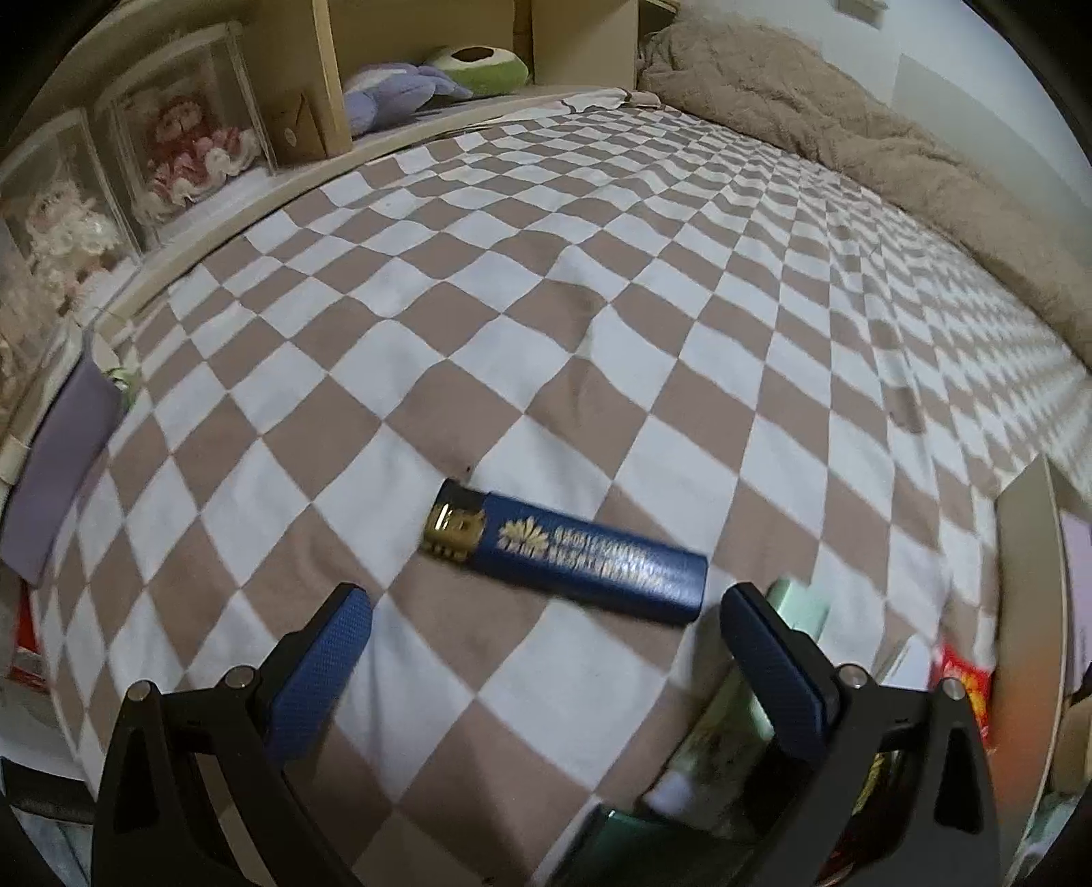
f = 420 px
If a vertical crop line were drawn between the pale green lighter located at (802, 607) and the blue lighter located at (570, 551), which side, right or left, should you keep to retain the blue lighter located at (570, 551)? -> left
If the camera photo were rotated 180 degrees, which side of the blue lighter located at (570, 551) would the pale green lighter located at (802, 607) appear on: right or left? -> left
